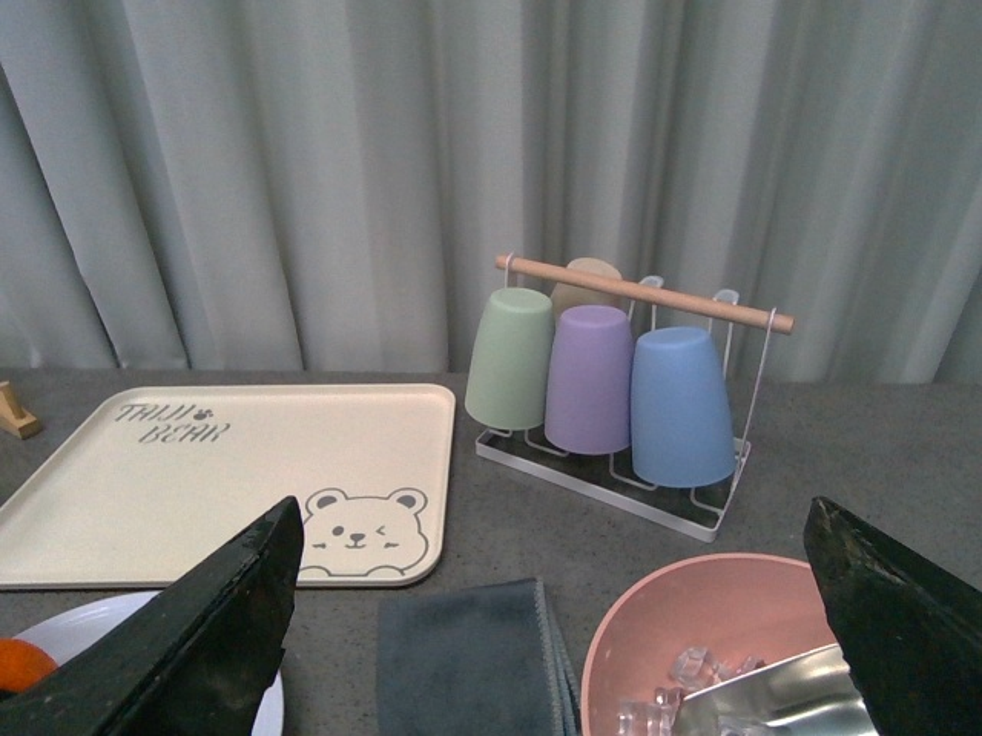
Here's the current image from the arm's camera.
Which vertical rule-of-thirds line is the pink bowl at 731,604 farther from: right or left?

Left.

Gripper's leading side when heading for the orange at 25,663, camera view: right or left?

Left.

If the gripper's shell got scuffed by the orange at 25,663, which side, left or right in the camera's view, would the scuff least likely be on?

Right.

